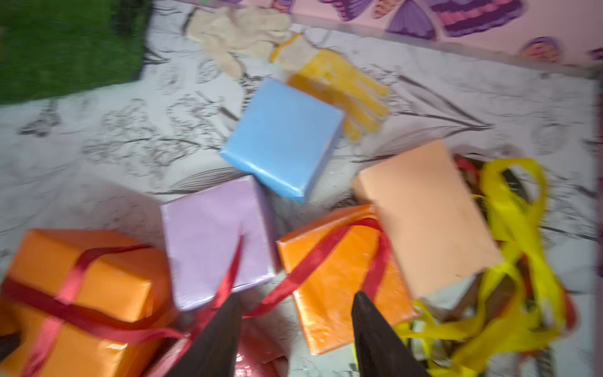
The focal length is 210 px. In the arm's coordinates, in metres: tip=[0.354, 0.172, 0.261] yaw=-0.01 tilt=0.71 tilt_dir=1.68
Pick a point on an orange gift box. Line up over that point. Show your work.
Orange gift box: pixel (323, 297)
Spot straight below the gripper: (311, 264)
Offset right in the image ≈ 0.014 m
Offset up in the image ≈ -0.035 m
Image right, in the arm's axes = (cos(yaw), sin(yaw)) = (cos(-0.01), sin(-0.01)) = (1.000, -0.010)
Image up, in the arm's axes = (-sin(yaw), cos(yaw)) = (0.010, 1.000)
Move = offset right * image right + offset up * image up = 0.014 * (1.000, -0.010) + (-0.035) * (0.010, 1.000) = (0.014, -0.035) m
Target = tip + move = (0.354, 0.172) + (0.014, -0.035) = (0.368, 0.137) m
Distance to move = sqrt(0.014^2 + (-0.035)^2) = 0.038 m
Lined up before the move (within 0.02 m)? 0.038 >= 0.02, so no
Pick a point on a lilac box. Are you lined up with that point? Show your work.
Lilac box: pixel (206, 219)
Spot straight below the gripper: (311, 264)
Offset right in the image ≈ -0.139 m
Offset up in the image ≈ 0.051 m
Image right, in the arm's axes = (cos(yaw), sin(yaw)) = (cos(-0.01), sin(-0.01)) = (1.000, -0.010)
Image up, in the arm's axes = (-sin(yaw), cos(yaw)) = (0.010, 1.000)
Move = offset right * image right + offset up * image up = -0.139 * (1.000, -0.010) + 0.051 * (0.010, 1.000) = (-0.138, 0.052) m
Target = tip + move = (0.354, 0.172) + (-0.138, 0.052) = (0.216, 0.224) m
Distance to move = sqrt((-0.138)^2 + 0.052^2) = 0.147 m
Lined up (within 0.02 m)? 0.147 >= 0.02, so no
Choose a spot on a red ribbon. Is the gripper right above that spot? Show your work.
Red ribbon: pixel (105, 327)
Spot straight below the gripper: (311, 264)
Offset right in the image ≈ -0.220 m
Offset up in the image ≈ -0.061 m
Image right, in the arm's axes = (cos(yaw), sin(yaw)) = (cos(-0.01), sin(-0.01)) = (1.000, -0.010)
Image up, in the arm's axes = (-sin(yaw), cos(yaw)) = (0.010, 1.000)
Move = offset right * image right + offset up * image up = -0.220 * (1.000, -0.010) + (-0.061) * (0.010, 1.000) = (-0.221, -0.059) m
Target = tip + move = (0.354, 0.172) + (-0.221, -0.059) = (0.133, 0.113) m
Distance to move = sqrt((-0.221)^2 + (-0.059)^2) = 0.229 m
Lined up (within 0.02 m)? 0.229 >= 0.02, so no
